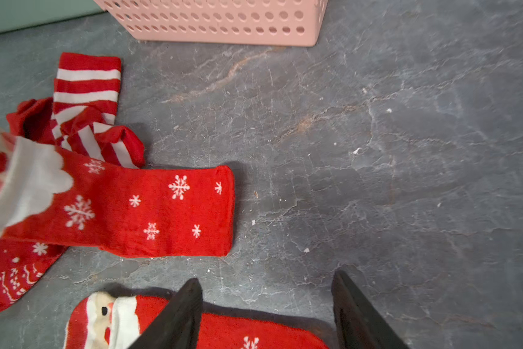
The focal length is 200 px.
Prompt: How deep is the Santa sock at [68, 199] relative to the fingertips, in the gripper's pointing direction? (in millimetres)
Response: 89 millimetres

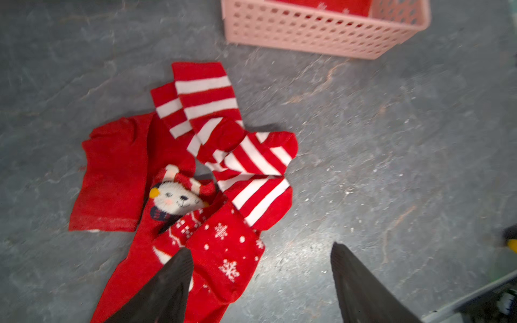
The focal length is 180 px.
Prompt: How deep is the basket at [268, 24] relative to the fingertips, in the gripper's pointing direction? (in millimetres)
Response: 225 millimetres

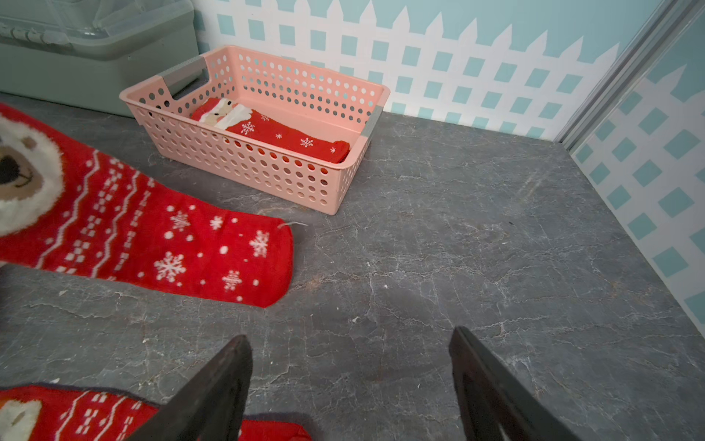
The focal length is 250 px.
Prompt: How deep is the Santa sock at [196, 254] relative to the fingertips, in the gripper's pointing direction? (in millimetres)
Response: 143 millimetres

